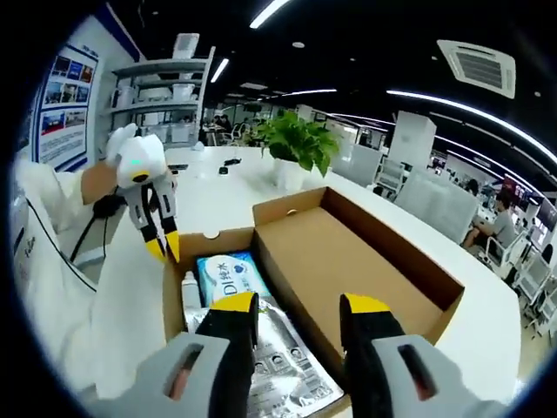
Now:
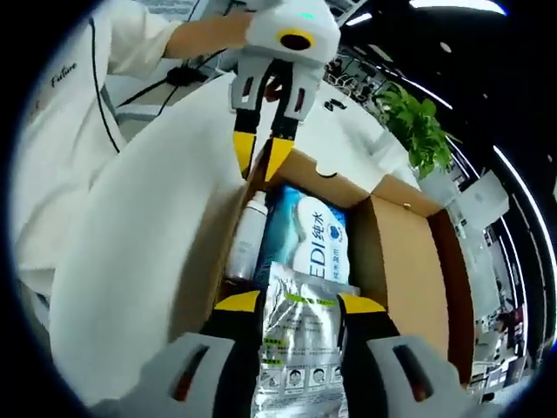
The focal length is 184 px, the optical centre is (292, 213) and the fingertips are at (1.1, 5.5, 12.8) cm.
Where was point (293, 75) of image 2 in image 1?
[155, 189]
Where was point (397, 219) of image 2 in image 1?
[287, 227]
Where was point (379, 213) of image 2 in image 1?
[265, 236]
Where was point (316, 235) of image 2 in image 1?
[223, 278]
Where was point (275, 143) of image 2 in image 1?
[168, 237]
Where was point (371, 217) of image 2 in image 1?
[261, 242]
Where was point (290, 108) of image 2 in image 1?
[164, 211]
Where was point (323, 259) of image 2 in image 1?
[234, 289]
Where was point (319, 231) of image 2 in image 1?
[225, 274]
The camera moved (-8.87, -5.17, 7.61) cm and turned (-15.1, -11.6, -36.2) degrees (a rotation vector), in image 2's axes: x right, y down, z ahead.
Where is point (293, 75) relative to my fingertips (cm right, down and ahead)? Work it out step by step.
Match in image 1: (155, 189)
Lens distortion: too large to triangulate
Estimated depth ≈ 14.2 cm
Right of the camera ≈ 0.1 cm
Down from the camera ≈ -13.5 cm
From the fingertips = (right, down, depth) - fingertips = (0.1, -13.5, 14.2) - (1.1, 5.5, 12.8) = (-1.0, -19.0, 1.4) cm
Between the fingers? no
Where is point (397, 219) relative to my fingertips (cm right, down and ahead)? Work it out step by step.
Match in image 1: (287, 227)
Lens distortion: too large to triangulate
Estimated depth ≈ 22.8 cm
Right of the camera ≈ 14.7 cm
Down from the camera ≈ 0.8 cm
From the fingertips = (right, down, depth) - fingertips = (14.7, 0.8, 22.8) - (1.1, 5.5, 12.8) = (13.6, -4.7, 10.0) cm
Between the fingers? no
